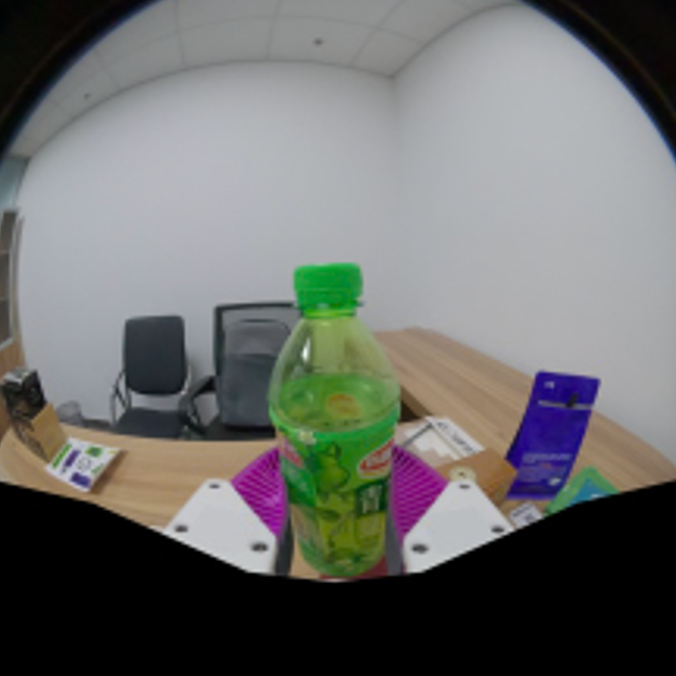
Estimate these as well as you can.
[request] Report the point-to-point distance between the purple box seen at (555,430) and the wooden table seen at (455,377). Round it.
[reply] ~0.50 metres
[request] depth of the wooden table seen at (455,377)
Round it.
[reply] ~0.75 metres
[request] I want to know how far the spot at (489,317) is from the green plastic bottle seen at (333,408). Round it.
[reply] ~1.05 metres
